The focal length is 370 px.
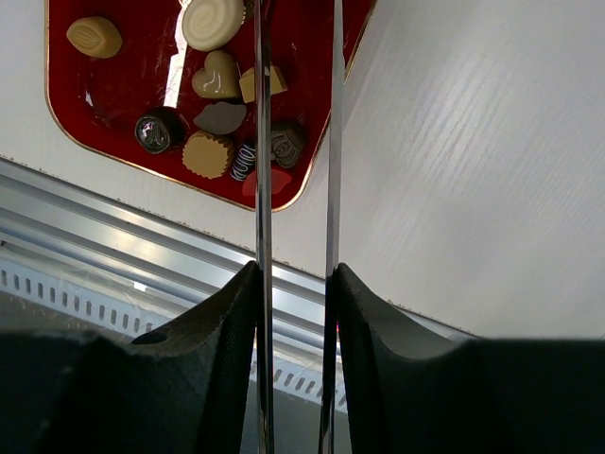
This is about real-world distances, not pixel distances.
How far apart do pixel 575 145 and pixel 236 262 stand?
0.773 ft

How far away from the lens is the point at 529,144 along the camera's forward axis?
0.724ft

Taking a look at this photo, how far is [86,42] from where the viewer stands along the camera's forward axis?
20.7 cm

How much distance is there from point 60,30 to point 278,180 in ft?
0.49

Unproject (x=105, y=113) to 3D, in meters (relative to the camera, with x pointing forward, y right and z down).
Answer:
(0.240, -0.130, -0.074)

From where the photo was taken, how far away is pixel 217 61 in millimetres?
210

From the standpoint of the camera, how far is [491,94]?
0.692 ft

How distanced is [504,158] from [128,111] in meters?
0.24

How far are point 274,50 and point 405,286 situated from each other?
0.18 metres

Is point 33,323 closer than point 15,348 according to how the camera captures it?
No

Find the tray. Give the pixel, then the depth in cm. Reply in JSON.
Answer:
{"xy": [113, 94], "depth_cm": 23.4}

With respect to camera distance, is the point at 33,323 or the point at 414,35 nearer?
the point at 414,35

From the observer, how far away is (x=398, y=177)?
0.24 meters

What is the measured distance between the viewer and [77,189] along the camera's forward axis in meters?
0.27

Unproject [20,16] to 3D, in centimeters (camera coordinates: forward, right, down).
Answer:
(22.2, -17.1, -12.7)

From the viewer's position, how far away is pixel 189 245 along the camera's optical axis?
0.28m

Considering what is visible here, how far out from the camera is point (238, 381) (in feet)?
0.29

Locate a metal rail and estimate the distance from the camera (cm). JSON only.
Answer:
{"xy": [143, 247], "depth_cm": 28.9}

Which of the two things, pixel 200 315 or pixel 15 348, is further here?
pixel 200 315
